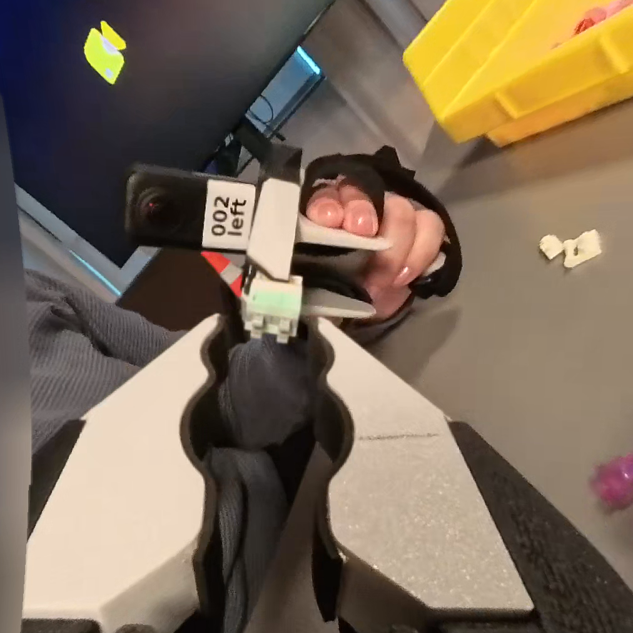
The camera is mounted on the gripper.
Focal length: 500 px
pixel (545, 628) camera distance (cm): 6.1
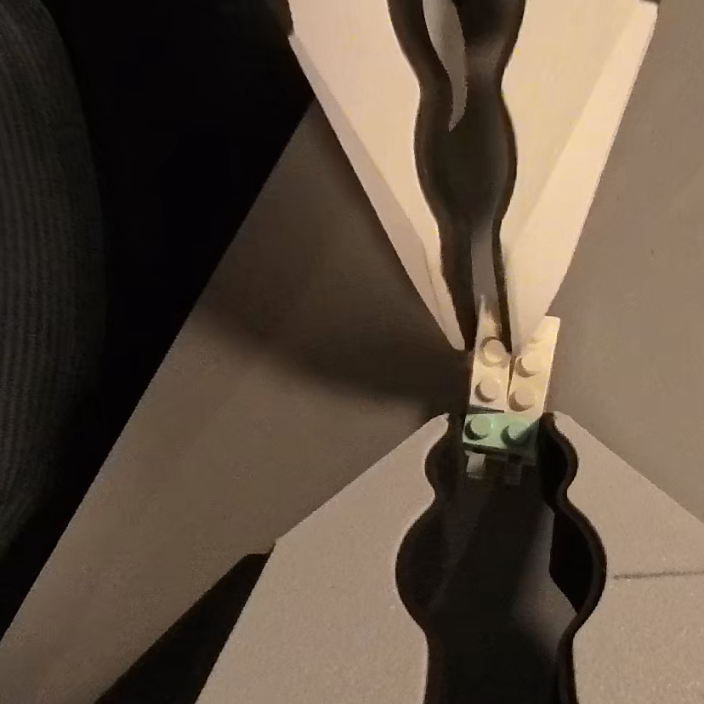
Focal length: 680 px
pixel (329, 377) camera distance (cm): 17.0
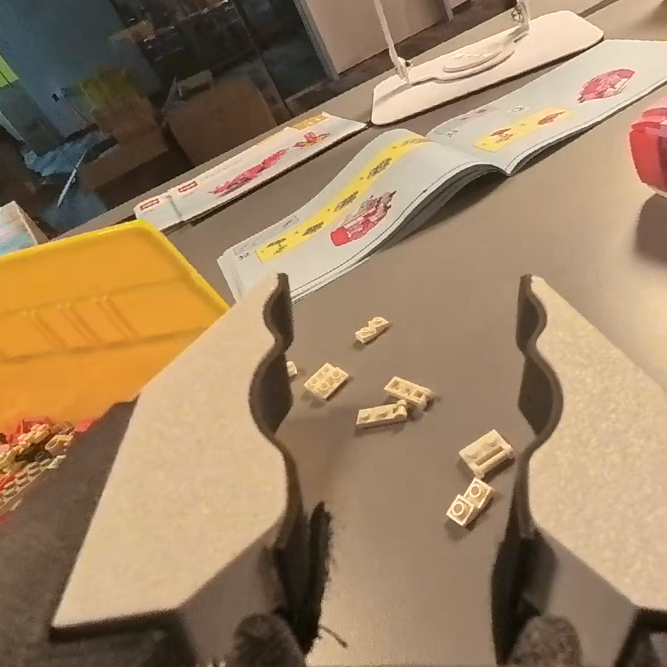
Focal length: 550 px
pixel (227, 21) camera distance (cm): 407.9
